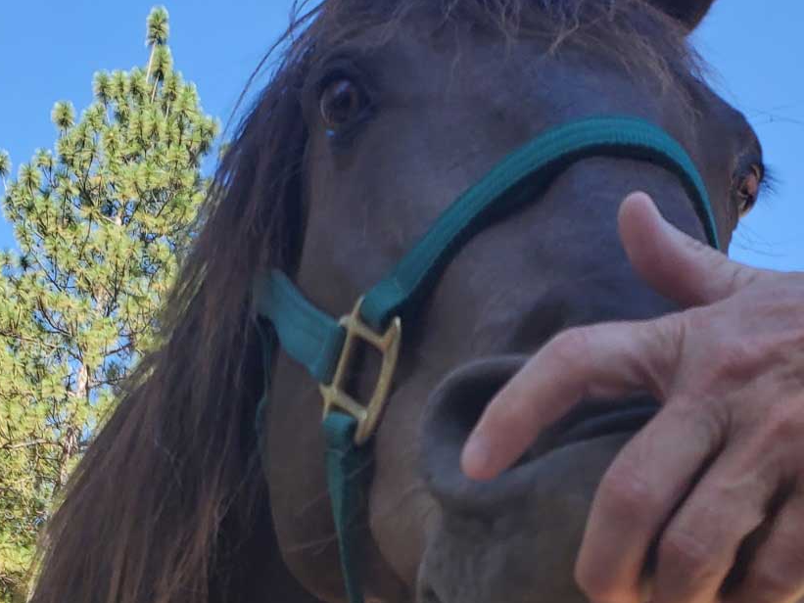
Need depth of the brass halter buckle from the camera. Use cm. 69.0 cm
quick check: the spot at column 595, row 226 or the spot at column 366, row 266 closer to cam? the spot at column 595, row 226
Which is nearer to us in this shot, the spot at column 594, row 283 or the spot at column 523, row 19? the spot at column 594, row 283
